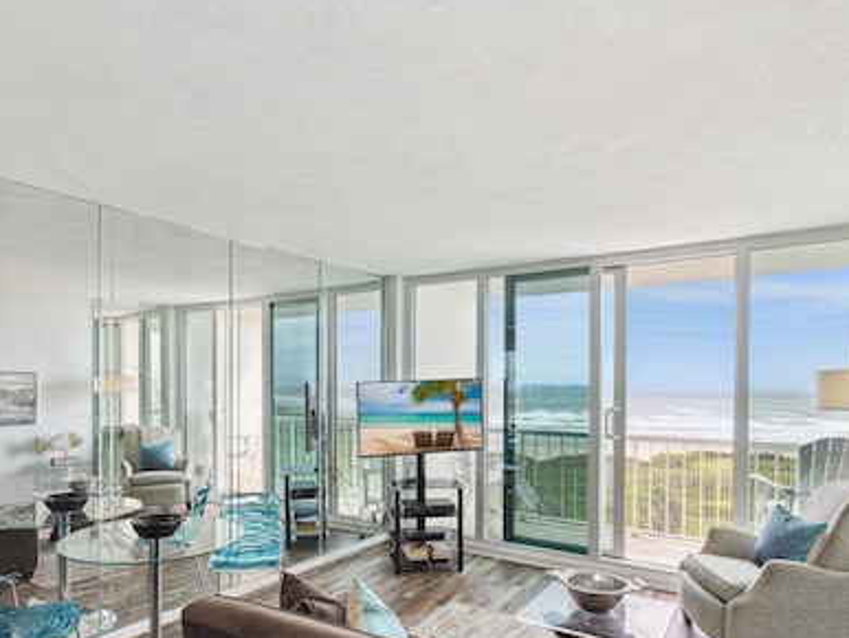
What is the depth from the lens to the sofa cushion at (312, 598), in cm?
182.9
